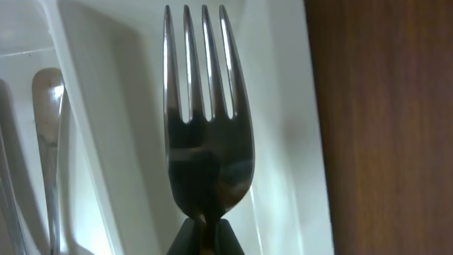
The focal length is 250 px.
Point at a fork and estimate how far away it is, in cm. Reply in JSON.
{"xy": [209, 145], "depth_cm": 8.7}
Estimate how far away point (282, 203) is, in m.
0.147
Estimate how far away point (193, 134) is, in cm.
8.7
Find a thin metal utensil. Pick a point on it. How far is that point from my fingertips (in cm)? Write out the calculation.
Where the fingertips would meet: at (203, 230), depth: about 9.5 cm
Thin metal utensil: at (47, 83), depth: about 15.7 cm
Ahead = object depth - fingertip depth = 15.7 - 9.5 = 6.2 cm
Right of the fingertips: about -9.7 cm
Down from the fingertips: about -6.9 cm
Total distance = sqrt(ahead^2 + right^2 + down^2) = sqrt(6.2^2 + (-9.7)^2 + (-6.9)^2) = 13.4 cm
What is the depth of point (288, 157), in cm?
13.9
